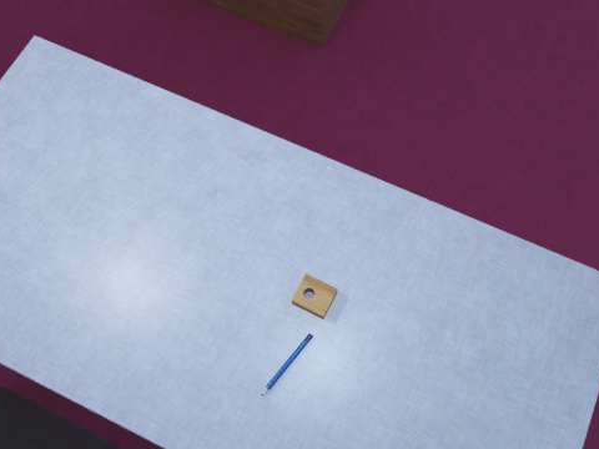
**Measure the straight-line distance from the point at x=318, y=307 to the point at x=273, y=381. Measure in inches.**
6.1

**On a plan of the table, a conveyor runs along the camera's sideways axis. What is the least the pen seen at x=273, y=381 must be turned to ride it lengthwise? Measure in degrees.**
50

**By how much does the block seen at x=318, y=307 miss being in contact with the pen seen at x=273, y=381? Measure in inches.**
1.4

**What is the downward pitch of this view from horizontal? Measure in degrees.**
70

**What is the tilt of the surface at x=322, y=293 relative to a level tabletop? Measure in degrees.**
0

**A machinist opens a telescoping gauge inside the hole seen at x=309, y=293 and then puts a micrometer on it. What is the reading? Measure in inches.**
0.8

